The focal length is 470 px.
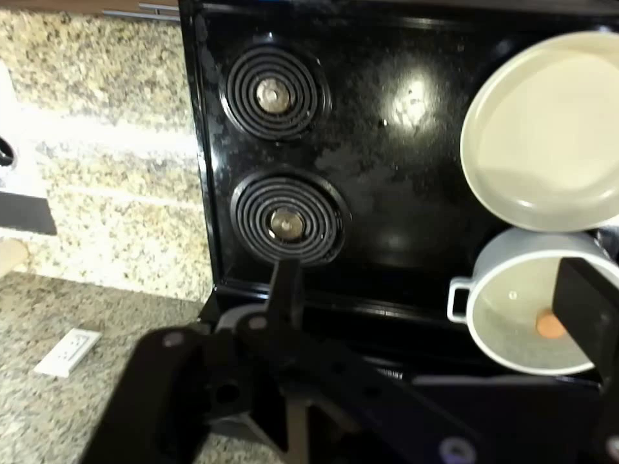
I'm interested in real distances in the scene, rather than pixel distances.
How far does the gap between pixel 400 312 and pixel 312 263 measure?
0.20 meters

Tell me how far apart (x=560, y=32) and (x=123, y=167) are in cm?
80.6

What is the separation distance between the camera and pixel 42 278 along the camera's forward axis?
1185 mm

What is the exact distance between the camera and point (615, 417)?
2.88 inches

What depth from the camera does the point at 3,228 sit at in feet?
3.78

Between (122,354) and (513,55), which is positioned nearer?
(513,55)

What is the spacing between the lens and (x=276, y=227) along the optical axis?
0.89 m

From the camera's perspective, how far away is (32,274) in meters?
1.20

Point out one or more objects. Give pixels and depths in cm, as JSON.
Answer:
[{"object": "black stove", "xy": [393, 194], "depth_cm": 80.9}, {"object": "white lidded pot", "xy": [509, 309], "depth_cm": 76.5}, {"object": "cream pan", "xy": [566, 135], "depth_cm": 67.6}]

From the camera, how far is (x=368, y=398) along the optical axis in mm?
83

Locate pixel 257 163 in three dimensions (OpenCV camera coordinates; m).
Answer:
(-0.090, -0.121, 0.841)

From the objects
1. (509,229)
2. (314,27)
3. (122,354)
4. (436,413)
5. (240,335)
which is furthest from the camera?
(122,354)

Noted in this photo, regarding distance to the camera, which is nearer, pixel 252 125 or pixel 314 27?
pixel 314 27

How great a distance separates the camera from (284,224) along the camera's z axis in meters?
0.88

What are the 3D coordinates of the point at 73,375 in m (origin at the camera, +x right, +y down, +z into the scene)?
(-0.446, 0.273, 0.936)

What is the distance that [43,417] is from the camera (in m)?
0.86

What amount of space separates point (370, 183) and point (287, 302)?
69.8cm

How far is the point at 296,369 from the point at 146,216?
0.99m
